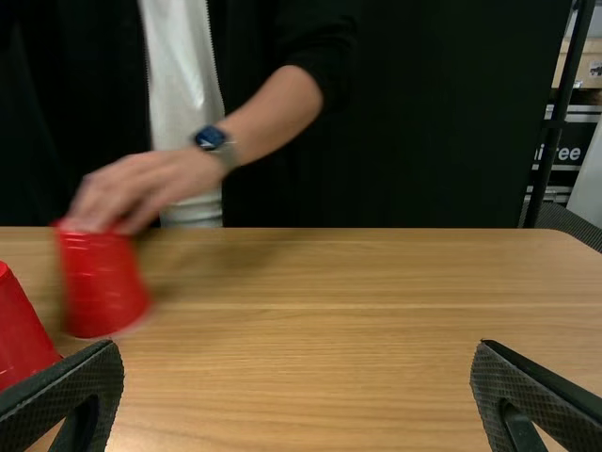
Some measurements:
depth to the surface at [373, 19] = 27.1in
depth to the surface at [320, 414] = 11.6in
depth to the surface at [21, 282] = 19.1in
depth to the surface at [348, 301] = 17.4in
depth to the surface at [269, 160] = 25.3in
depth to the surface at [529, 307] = 16.8in
